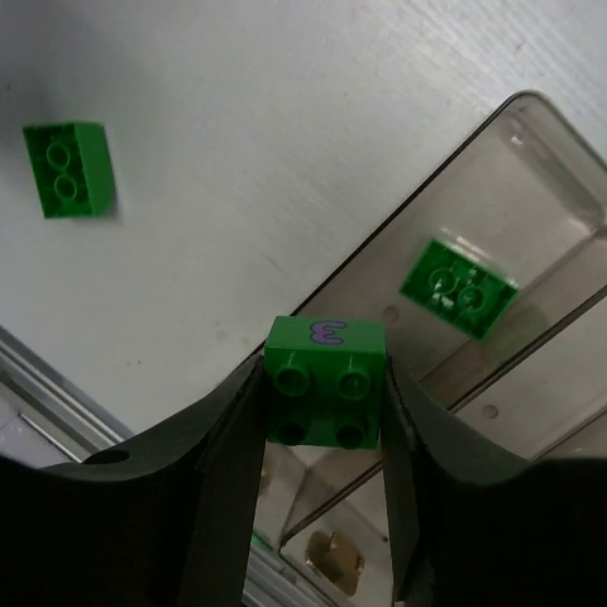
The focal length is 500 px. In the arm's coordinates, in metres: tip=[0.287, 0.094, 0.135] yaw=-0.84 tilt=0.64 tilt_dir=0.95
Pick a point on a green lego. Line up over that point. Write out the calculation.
Green lego: pixel (325, 363)
Going straight down, the gripper lands at: (325, 366)
Error right in the picture ~ 0.006 m
Error up in the picture ~ 0.011 m
Picture right, in the arm's axes = (cos(yaw), sin(yaw)) = (cos(-0.84), sin(-0.84)) = (0.667, -0.745)
Picture up, in the arm's axes = (-sin(yaw), cos(yaw)) = (0.745, 0.667)
Move = error right * picture right + error up * picture up = 0.006 * (0.667, -0.745) + 0.011 * (0.745, 0.667) = (0.012, 0.003) m
Goal = tip + move = (0.287, 0.094) + (0.012, 0.003) = (0.299, 0.097) m
Distance to move = sqrt(0.012**2 + 0.003**2) = 0.012 m
Lined up before moving (within 0.02 m)? 0.012 < 0.02, so yes
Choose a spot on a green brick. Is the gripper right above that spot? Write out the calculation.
Green brick: pixel (463, 291)
Going straight down, the gripper lands at: (325, 366)
Error right in the picture ~ 0.047 m
Error up in the picture ~ 0.003 m
Picture right, in the arm's axes = (cos(yaw), sin(yaw)) = (cos(-0.84), sin(-0.84)) = (0.667, -0.745)
Picture up, in the arm's axes = (-sin(yaw), cos(yaw)) = (0.745, 0.667)
Move = error right * picture right + error up * picture up = 0.047 * (0.667, -0.745) + 0.003 * (0.745, 0.667) = (0.034, -0.033) m
Goal = tip + move = (0.287, 0.094) + (0.034, -0.033) = (0.321, 0.061) m
Distance to move = sqrt(0.034**2 + (-0.033)**2) = 0.047 m
Lined up (within 0.02 m)? 0.047 >= 0.02, so no
